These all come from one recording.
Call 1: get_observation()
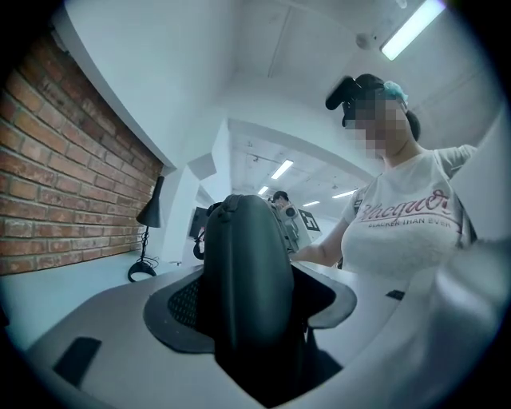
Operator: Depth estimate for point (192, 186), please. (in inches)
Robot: 43.1 in
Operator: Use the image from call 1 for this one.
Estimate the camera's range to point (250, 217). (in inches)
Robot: 3.5 in
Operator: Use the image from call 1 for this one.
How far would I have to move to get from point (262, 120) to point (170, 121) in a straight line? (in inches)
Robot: 35.1 in
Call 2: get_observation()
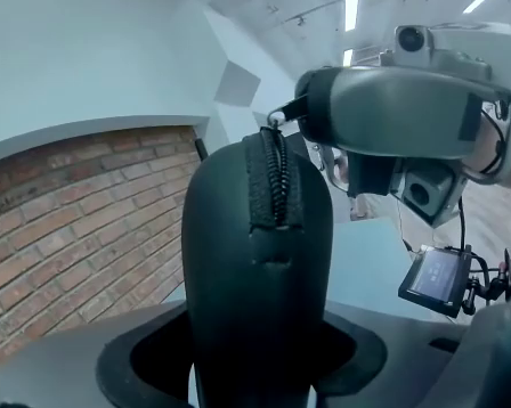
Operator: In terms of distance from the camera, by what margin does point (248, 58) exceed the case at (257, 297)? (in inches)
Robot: 35.7 in
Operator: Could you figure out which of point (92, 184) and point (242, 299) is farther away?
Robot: point (92, 184)
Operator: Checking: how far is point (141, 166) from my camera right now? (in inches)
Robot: 24.2 in
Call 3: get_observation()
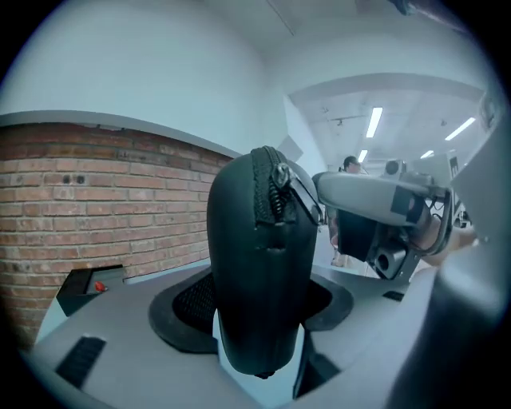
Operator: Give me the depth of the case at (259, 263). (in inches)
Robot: 2.5 in
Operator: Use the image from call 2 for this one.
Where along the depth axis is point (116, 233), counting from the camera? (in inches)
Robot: 19.0 in
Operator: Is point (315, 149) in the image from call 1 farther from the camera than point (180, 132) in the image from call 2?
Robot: yes
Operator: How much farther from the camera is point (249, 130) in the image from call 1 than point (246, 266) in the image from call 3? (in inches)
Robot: 46.0 in
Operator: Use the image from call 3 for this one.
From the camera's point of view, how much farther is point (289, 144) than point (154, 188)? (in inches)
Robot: 18.4 in
